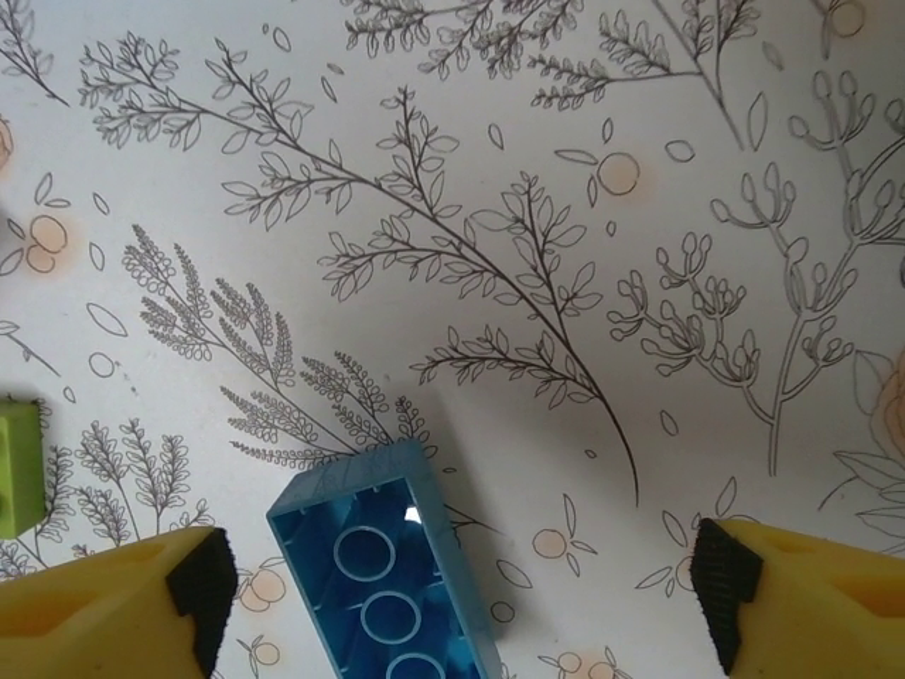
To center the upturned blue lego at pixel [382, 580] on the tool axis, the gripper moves 1.7 centimeters left and 2.7 centimeters down.
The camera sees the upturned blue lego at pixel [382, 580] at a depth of 12.0 centimeters.
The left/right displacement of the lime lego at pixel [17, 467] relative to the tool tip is 10.6 centimeters left.
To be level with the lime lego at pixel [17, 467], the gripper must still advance 3.6 centimeters.
